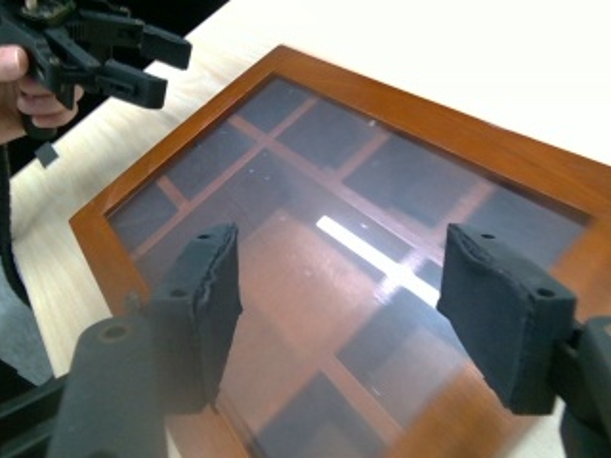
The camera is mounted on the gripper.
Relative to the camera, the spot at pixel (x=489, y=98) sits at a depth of 0.282 meters.
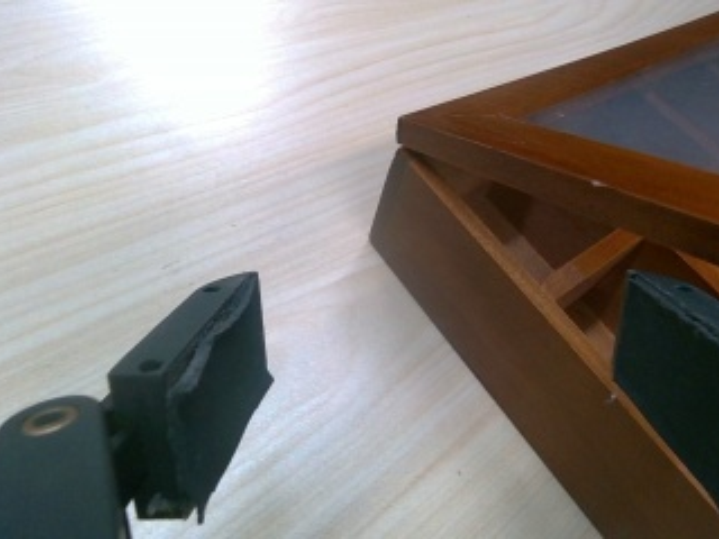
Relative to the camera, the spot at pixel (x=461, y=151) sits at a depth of 0.152 meters.
